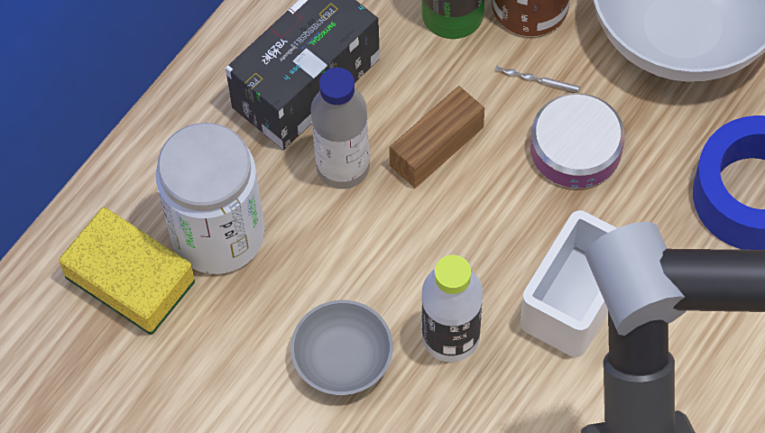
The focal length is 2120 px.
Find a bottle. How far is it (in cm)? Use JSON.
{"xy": [451, 309], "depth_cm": 177.7}
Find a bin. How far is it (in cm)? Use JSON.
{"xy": [566, 290], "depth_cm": 189.5}
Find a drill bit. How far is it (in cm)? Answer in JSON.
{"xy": [542, 79], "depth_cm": 198.5}
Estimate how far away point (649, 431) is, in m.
1.591
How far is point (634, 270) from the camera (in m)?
1.528
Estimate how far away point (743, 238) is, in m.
1.893
